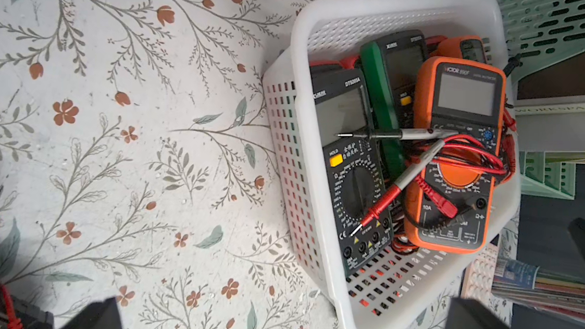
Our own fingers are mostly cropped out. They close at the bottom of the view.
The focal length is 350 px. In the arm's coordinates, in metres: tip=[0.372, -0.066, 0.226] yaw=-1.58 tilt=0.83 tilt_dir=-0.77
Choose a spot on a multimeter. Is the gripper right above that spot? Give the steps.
Multimeter: pixel (339, 105)
Spot straight below the gripper: (110, 214)
Gap right in the picture ~ 0.173 m
Gap up in the picture ~ 0.083 m
Picture right, in the arm's axes = (cos(yaw), sin(yaw)) = (cos(-1.58), sin(-1.58)) = (-0.009, -1.000)
Picture up, in the arm's axes = (-sin(yaw), cos(yaw)) = (1.000, -0.009)
Move = gap right * picture right + gap up * picture up = 0.173 * (-0.009, -1.000) + 0.083 * (1.000, -0.009) = (0.081, -0.174) m
Goal = tip + move = (0.372, -0.066) + (0.081, -0.174) = (0.453, -0.240) m
Length of the move = sqrt(0.081**2 + (-0.174)**2) = 0.192 m
Lined up (within 0.02 m)? 0.192 >= 0.02, so no
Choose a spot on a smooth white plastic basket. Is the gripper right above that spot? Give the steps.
Smooth white plastic basket: pixel (395, 285)
Spot straight below the gripper: (110, 214)
Gap right in the picture ~ 0.225 m
Gap up in the picture ~ -0.071 m
Picture right, in the arm's axes = (cos(yaw), sin(yaw)) = (cos(-1.58), sin(-1.58)) = (-0.009, -1.000)
Picture up, in the arm's axes = (-sin(yaw), cos(yaw)) = (1.000, -0.009)
Move = gap right * picture right + gap up * picture up = 0.225 * (-0.009, -1.000) + (-0.071) * (1.000, -0.009) = (-0.073, -0.224) m
Goal = tip + move = (0.372, -0.066) + (-0.073, -0.224) = (0.299, -0.290) m
Length of the move = sqrt((-0.073)**2 + (-0.224)**2) = 0.236 m
Lined up (within 0.02 m)? 0.236 >= 0.02, so no
